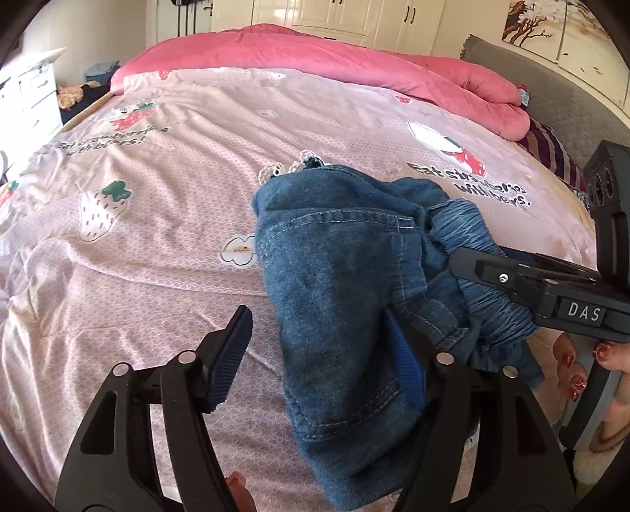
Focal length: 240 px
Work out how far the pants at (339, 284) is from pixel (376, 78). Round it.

62 cm

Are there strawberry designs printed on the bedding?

Yes, there are.

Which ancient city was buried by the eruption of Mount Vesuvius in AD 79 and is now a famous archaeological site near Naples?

The city was Pompeii.

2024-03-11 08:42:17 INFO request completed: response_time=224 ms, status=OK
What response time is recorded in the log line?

The recorded response time is 224 ms.

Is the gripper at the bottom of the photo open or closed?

It is open.

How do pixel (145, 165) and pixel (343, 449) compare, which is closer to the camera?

pixel (343, 449)

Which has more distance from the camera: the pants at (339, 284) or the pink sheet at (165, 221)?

the pink sheet

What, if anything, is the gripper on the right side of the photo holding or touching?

It appears to be touching a folded blue denim garment.

